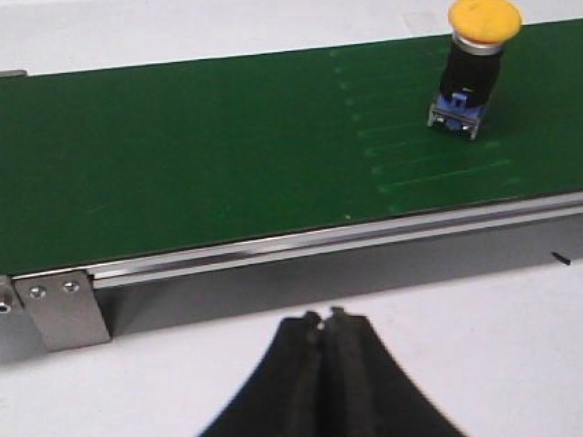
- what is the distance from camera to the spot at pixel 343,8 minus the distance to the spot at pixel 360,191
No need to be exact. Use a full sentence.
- The front-to-back separation from the spot at pixel 360,191 back to the spot at pixel 343,8 is 223mm.
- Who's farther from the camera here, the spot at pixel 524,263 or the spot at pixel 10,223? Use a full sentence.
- Comparing the spot at pixel 10,223 and the spot at pixel 524,263, the more distant object is the spot at pixel 524,263.
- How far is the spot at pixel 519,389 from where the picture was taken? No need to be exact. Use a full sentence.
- In camera coordinates, the spot at pixel 519,389 has a depth of 370mm.
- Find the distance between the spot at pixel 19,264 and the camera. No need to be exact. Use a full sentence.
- The z-distance from the camera to the spot at pixel 19,264 is 336mm.
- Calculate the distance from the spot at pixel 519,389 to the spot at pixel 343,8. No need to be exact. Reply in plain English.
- Straight-line distance, the spot at pixel 519,389 to the spot at pixel 343,8: 365mm.
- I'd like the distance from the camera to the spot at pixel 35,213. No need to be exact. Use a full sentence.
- From the lens, the spot at pixel 35,213 is about 357mm away.
